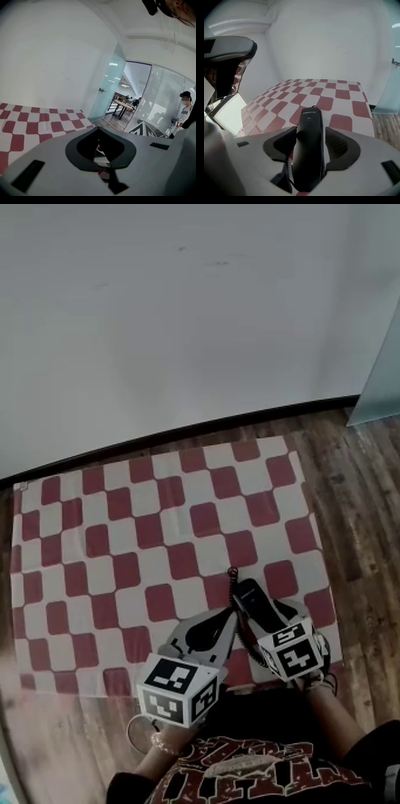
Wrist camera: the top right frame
**Question:** Between the surface at (298, 92) and the surface at (319, 86), how far is it? Measure in cm. Reply in plain English.
**Answer:** Approximately 13.8 cm.

**Question:** Tell me if the surface at (298, 92) is farther away than the surface at (291, 121). Yes or no?
**Answer:** yes

**Question:** What is the distance between the surface at (306, 44) and the surface at (278, 108), measured point to point? Measure in cm. Reply in plain English.
**Answer:** That's roughly 104.1 cm.

**Question:** The surface at (336, 56) — depth? Measure in cm. Reply in plain English.
**Answer:** 65.2 cm, roughly.

**Question:** Say which is more distant from the camera: the surface at (339, 56) or the surface at (319, 86). Reply in plain English.
**Answer:** The surface at (339, 56) is further.

**Question:** Camera-wise, the surface at (306, 44) or the surface at (278, 108), which is closer? Reply in plain English.
**Answer:** The surface at (278, 108) is nearer the lens.

